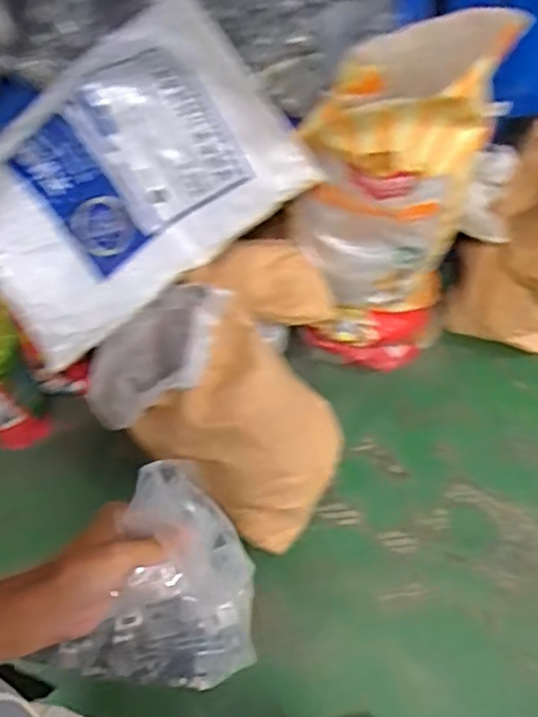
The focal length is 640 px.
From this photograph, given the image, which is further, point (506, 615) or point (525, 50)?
point (506, 615)

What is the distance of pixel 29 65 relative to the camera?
3.826ft

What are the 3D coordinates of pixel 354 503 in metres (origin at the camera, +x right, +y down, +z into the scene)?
(0.187, 0.321, 1.449)

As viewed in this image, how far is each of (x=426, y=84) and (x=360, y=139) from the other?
126 millimetres

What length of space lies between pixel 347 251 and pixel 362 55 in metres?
0.410

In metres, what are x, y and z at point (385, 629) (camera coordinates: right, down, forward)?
(0.230, 0.538, 1.307)

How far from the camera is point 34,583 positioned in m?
0.399

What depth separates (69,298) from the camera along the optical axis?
1037 millimetres

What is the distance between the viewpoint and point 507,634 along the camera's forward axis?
1.303m

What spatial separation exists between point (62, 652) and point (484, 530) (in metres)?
1.059

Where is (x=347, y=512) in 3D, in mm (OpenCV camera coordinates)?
(170, 334, 1418)

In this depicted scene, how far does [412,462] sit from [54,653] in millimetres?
1080

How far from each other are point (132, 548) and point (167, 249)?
774 mm

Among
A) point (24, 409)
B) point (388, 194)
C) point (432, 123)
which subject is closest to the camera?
point (432, 123)

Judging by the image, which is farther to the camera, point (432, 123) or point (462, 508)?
point (462, 508)

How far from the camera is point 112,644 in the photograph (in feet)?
1.669

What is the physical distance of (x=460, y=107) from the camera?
1.006 m

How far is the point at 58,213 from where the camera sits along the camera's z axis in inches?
39.03

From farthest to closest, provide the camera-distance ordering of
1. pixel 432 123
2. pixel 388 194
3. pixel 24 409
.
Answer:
pixel 24 409, pixel 388 194, pixel 432 123

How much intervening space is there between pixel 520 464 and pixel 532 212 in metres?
0.532

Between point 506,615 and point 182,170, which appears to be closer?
point 182,170

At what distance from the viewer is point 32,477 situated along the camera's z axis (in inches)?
59.27

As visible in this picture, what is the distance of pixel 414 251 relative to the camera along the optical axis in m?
1.255
